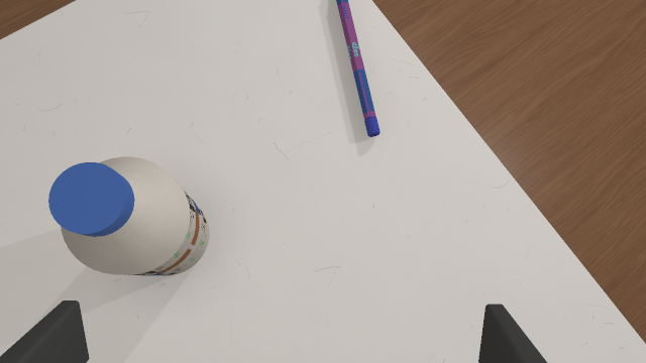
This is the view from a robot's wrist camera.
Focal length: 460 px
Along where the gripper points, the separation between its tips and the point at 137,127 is 26.8 centimetres.
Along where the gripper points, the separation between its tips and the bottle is 10.1 centimetres.
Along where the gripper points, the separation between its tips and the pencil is 30.9 centimetres.
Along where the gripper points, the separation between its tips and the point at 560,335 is 23.0 centimetres.
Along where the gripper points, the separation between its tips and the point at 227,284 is 21.7 centimetres.
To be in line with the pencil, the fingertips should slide 3.7 centimetres to the right.
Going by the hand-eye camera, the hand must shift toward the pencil up.
